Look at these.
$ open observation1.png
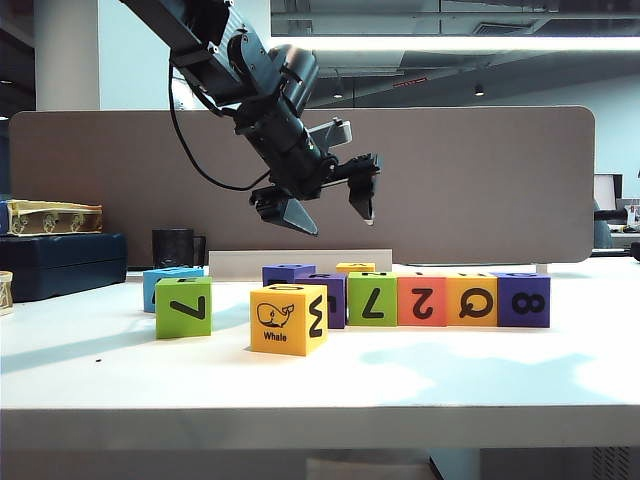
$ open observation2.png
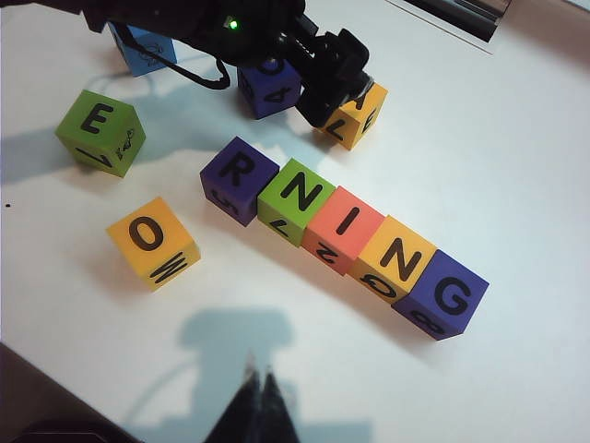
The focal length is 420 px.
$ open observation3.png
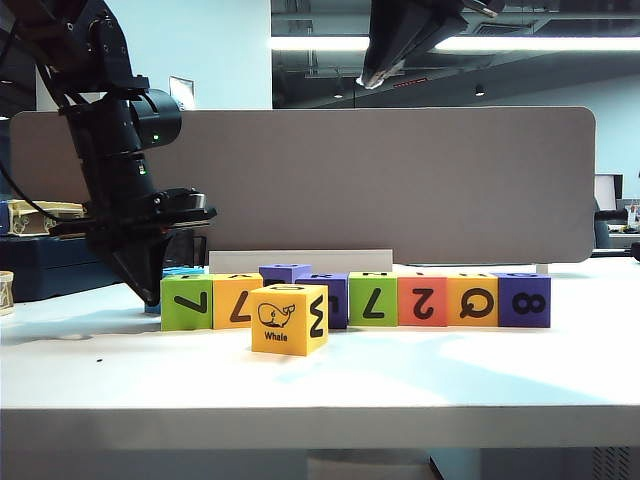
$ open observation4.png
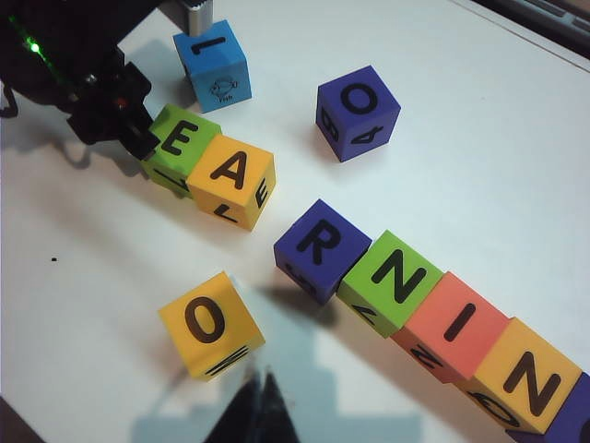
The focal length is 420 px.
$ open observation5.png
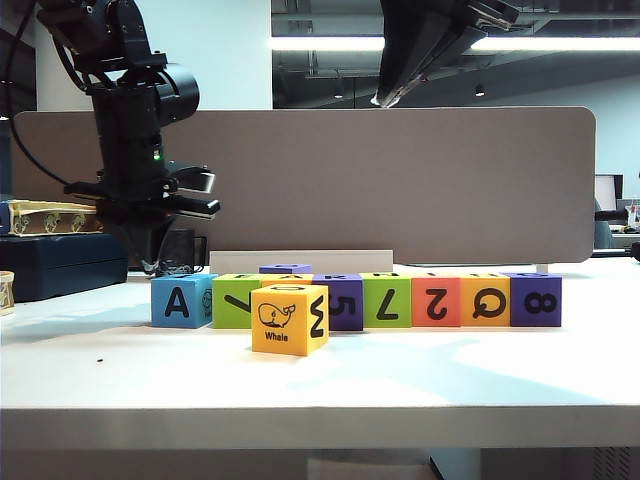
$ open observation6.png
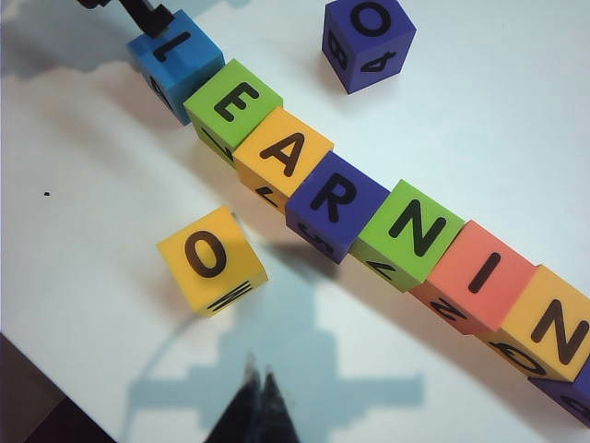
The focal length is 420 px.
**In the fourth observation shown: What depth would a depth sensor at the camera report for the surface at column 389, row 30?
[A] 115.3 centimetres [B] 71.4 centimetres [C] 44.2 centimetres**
[C]

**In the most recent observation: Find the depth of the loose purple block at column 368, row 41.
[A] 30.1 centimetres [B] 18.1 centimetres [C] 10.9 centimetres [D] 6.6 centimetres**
[A]

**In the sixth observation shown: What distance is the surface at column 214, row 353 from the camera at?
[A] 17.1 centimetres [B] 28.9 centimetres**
[B]

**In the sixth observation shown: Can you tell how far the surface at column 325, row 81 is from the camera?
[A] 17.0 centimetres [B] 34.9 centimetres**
[B]

